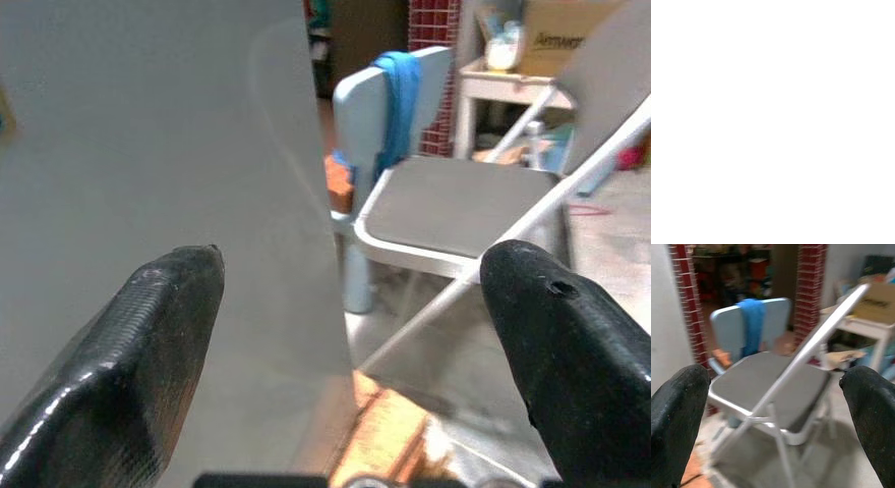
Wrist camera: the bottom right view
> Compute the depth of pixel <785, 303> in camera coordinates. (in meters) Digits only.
0.930
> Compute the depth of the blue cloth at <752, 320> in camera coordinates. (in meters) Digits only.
0.838
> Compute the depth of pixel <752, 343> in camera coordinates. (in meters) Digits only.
0.896
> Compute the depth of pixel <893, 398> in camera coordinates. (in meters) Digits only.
0.071
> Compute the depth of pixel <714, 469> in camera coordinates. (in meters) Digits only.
0.895
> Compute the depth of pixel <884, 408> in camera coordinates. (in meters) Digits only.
0.072
